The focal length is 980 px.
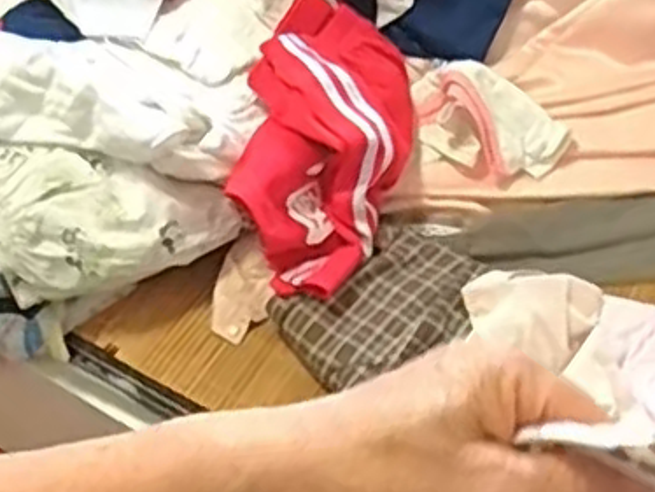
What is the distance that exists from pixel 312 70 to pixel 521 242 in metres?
0.242

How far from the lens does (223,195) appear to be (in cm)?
85.0

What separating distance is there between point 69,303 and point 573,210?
460 mm

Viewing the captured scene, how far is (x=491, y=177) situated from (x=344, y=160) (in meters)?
0.168

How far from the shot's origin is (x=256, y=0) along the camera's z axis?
90.7 centimetres

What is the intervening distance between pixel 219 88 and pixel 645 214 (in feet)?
1.330

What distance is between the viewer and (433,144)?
36.13 inches

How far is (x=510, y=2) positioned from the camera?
37.25 inches

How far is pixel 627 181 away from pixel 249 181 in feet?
1.164

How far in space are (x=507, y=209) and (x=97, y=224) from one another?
0.365m

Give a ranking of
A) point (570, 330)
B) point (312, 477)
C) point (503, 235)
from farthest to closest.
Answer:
point (503, 235)
point (570, 330)
point (312, 477)

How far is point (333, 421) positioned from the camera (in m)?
0.324

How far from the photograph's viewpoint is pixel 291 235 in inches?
32.52

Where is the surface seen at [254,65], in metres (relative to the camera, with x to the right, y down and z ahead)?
(-0.066, -0.164, 0.879)

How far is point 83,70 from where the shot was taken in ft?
2.730

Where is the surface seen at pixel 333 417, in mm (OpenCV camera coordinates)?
(2, 55, 325)

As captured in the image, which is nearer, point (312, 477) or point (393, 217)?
point (312, 477)

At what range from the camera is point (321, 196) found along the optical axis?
86.5 cm

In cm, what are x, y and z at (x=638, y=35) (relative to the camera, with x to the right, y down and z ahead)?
(29.5, -20.0, 91.8)

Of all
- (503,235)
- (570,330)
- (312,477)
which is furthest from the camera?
(503,235)

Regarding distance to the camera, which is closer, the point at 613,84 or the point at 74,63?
the point at 74,63

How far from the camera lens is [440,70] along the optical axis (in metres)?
0.927
